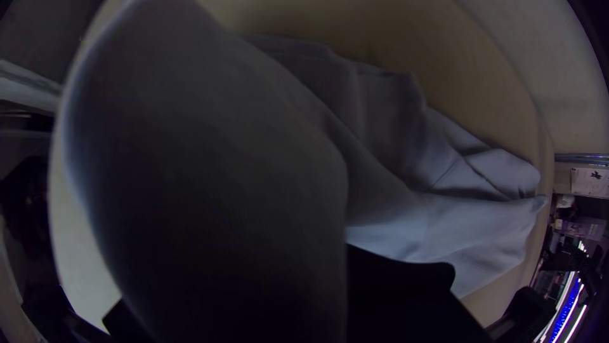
- Tell me how far into the scene the spot at 325,16 sits, measured from the camera.
- 13 centimeters
- Can you tell me whether the spot at 340,99 or the spot at 434,21 is closer to the camera?
- The spot at 340,99
- I want to know how far the spot at 422,58 is from the camera.
- 15 centimeters
- Figure out whether the spot at 463,83 or the spot at 370,79 is nearer the camera.
- The spot at 370,79
- the camera and the spot at 279,31 more than 24 centimeters apart? Yes or no?
- No
- Based on this photo, what's the distance between the spot at 325,16 and the spot at 279,31?
- 4 centimeters
- Any idea how far the spot at 340,99 is from the spot at 463,83?
- 17 centimeters
